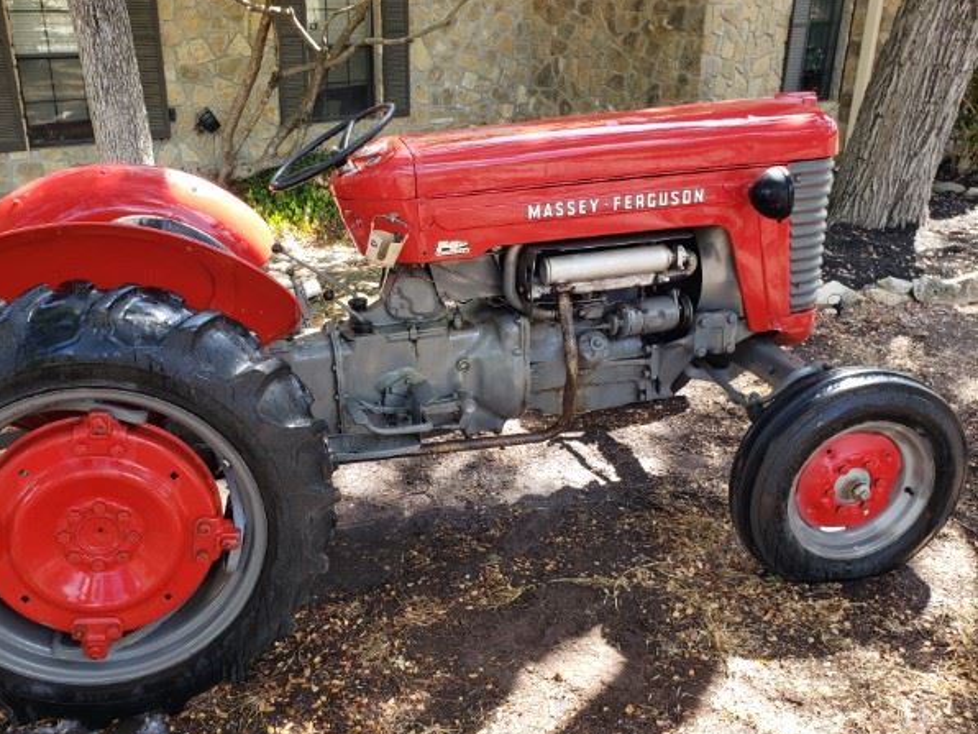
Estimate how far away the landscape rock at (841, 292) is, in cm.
523.4
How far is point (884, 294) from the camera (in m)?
5.336
